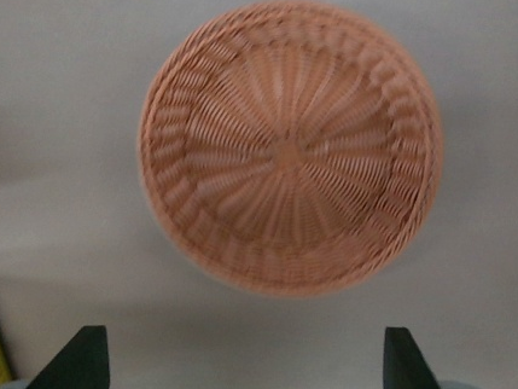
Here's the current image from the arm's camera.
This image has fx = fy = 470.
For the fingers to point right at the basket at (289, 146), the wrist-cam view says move up.
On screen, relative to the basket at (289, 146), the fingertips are lower.
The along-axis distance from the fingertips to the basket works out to 33.6 centimeters.
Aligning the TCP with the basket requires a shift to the right.
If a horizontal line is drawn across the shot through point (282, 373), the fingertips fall above it.
